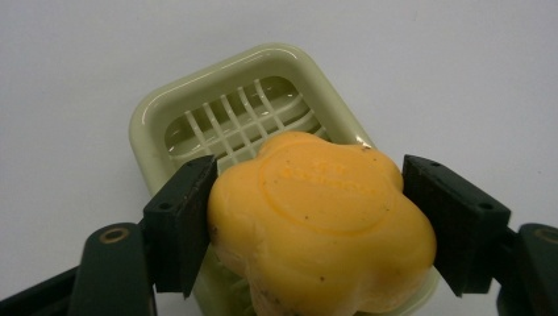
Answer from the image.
Give me the depth of the point at [277, 213]. 6.6 cm or so.
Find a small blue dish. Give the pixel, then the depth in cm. I can't spot any small blue dish.
Give the pixel coordinates of the flower-shaped yellow soap. [323, 217]
what is distance of the point at [230, 44] to the camera About 16.8 cm.
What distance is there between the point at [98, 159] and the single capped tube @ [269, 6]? I can't find the single capped tube in this picture.
